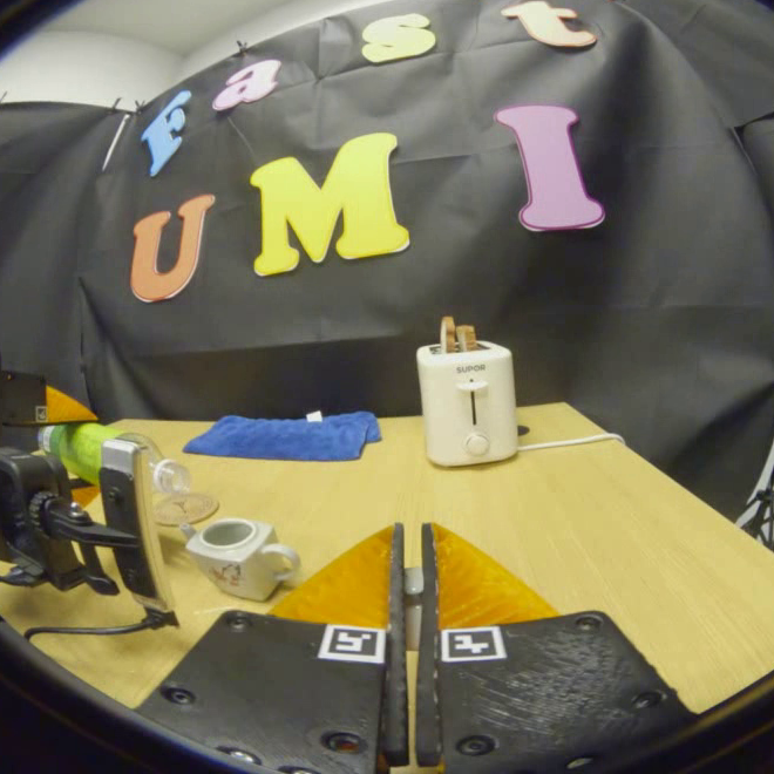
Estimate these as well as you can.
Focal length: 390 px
### Which one is farther, camera-wise: the white teapot at (233, 551) or the folded blue cloth at (286, 438)? Tell me briefly.
I'd go with the folded blue cloth.

### Which one is farther, camera-wise: the white toaster at (468, 405) or the wooden table at (603, 540)? Tell me briefly.
I'd go with the white toaster.

### would the white toaster at (468, 405) be more than 200 mm across
Return a boolean.
False

